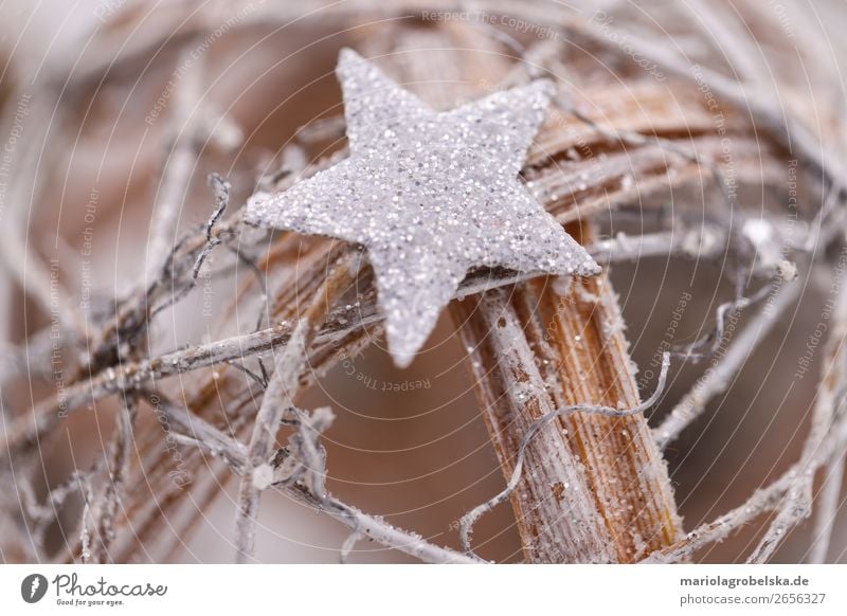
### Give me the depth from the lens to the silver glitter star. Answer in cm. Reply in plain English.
Approximately 10.2 cm.

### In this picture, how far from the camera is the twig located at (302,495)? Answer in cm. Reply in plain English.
Approximately 10.3 cm.

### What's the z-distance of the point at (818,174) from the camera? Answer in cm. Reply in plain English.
Close to 12.6 cm.

